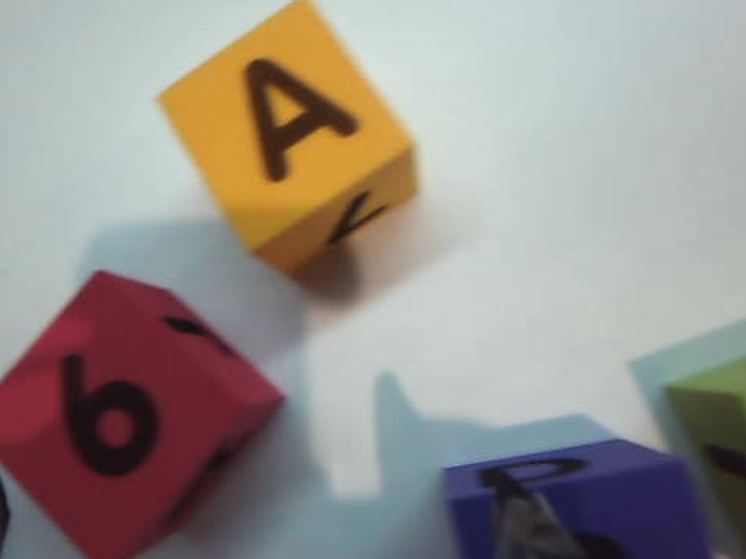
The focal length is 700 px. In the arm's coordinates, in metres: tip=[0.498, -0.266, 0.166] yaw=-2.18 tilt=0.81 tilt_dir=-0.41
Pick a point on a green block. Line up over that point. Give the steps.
Green block: pixel (738, 408)
Spot straight below the gripper: (360, 459)
Gap right in the picture ≈ 0.087 m
Gap up in the picture ≈ 0.015 m
Picture right, in the arm's axes = (cos(yaw), sin(yaw)) = (cos(-2.18), sin(-2.18)) = (-0.572, -0.820)
Picture up, in the arm's axes = (-sin(yaw), cos(yaw)) = (0.820, -0.572)
Move = gap right · picture right + gap up · picture up = 0.087 · (-0.572, -0.820) + 0.015 · (0.820, -0.572) = (-0.037, -0.080) m
New position = tip + move = (0.498, -0.266) + (-0.037, -0.080) = (0.461, -0.346) m
Distance to move = √((-0.037)² + (-0.080)²) = 0.088 m
Lined up before the move (within 0.02 m)? 0.088 ≥ 0.02, so no
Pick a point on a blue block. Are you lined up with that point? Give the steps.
Blue block: pixel (620, 494)
Spot straight below the gripper: (360, 459)
Gap right in the picture ≈ 0.061 m
Gap up in the picture ≈ -0.003 m
Picture right, in the arm's axes = (cos(yaw), sin(yaw)) = (cos(-2.18), sin(-2.18)) = (-0.572, -0.820)
Picture up, in the arm's axes = (-sin(yaw), cos(yaw)) = (0.820, -0.572)
Move = gap right · picture right + gap up · picture up = 0.061 · (-0.572, -0.820) + (-0.003) · (0.820, -0.572) = (-0.037, -0.048) m
New position = tip + move = (0.498, -0.266) + (-0.037, -0.048) = (0.461, -0.314) m
Distance to move = √((-0.037)² + (-0.048)²) = 0.061 m
Lined up (within 0.02 m)? 0.061 ≥ 0.02, so no
